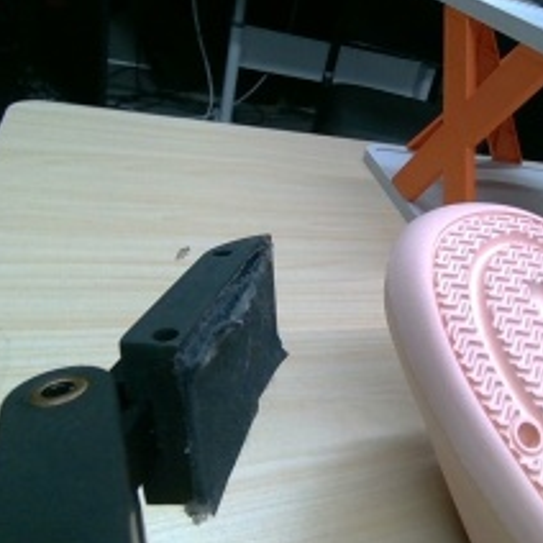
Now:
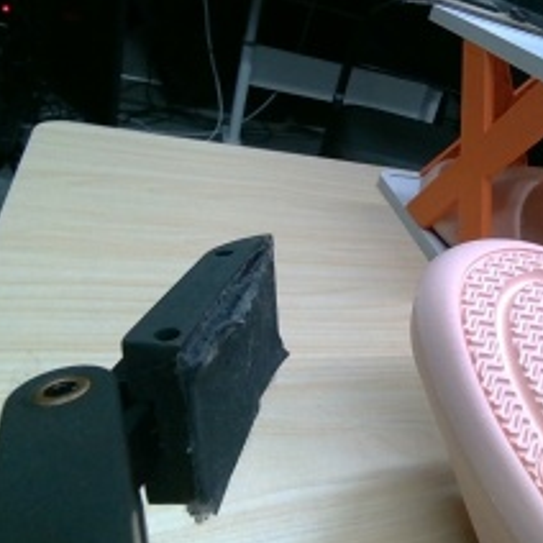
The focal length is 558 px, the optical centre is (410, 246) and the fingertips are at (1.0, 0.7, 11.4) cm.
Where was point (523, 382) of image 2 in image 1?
[497, 345]
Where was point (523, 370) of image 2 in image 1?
[497, 332]
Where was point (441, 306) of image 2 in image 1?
[413, 269]
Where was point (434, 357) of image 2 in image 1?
[405, 321]
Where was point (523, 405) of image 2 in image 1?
[497, 369]
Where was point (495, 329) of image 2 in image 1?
[469, 291]
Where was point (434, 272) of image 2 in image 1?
[407, 236]
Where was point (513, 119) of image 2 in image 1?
[495, 84]
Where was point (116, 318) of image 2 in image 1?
[91, 296]
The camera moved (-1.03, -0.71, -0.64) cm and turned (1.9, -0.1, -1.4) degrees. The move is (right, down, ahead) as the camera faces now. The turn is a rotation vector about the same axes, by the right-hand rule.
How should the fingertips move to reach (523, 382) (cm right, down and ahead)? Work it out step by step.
In image 1: (497, 345)
Lens distortion: small
Corrected for the turn = (497, 345) rotated by (-1.9, 0.1, 1.4) degrees = (496, 366)
Shift in x = 496 − 523 = -27 px
Pixels from centre = 496 − 410 = 86 px
Depth = (focal length × move right − pixels from centre × move ahead) / shift = (558 × (-1.03) − 86 × (-0.64)) / (-27) = (-574.74 − (-55.04)) / (-27) = -519.7 / (-27) = 19.2 cm
Right of the camera = (x − centre x) × depth / focal length = (523 − 410) × 19.2 / 558 = 3.9 cm
Down from the camera = (y − centre y) × depth / focal length = (382 − 246) × 19.2 / 558 = 4.7 cm
Offset = (right, down, depth) − fingertips = (3.9, 4.7, 19.2) − (1.0, 0.7, 11.4) = (2.9, 4.0, 7.8) cm
If I closed now, would that point be between the fingertips? no
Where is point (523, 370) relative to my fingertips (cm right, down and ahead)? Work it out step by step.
In image 1: (497, 332)
Lens distortion: small
Corrected for the turn = (497, 332) rotated by (-1.9, 0.1, 1.4) degrees = (496, 353)
Shift in x = 496 − 523 = -27 px
Pixels from centre = 496 − 410 = 86 px
Depth = (focal length × move right − pixels from centre × move ahead) / shift = (558 × (-1.03) − 86 × (-0.64)) / (-27) = (-574.74 − (-55.04)) / (-27) = -519.7 / (-27) = 19.2 cm
Right of the camera = (x − centre x) × depth / focal length = (523 − 410) × 19.2 / 558 = 3.9 cm
Down from the camera = (y − centre y) × depth / focal length = (370 − 246) × 19.2 / 558 = 4.3 cm
Offset = (right, down, depth) − fingertips = (3.9, 4.3, 19.2) − (1.0, 0.7, 11.4) = (2.9, 3.6, 7.8) cm
If I closed now, would that point be between the fingertips? no
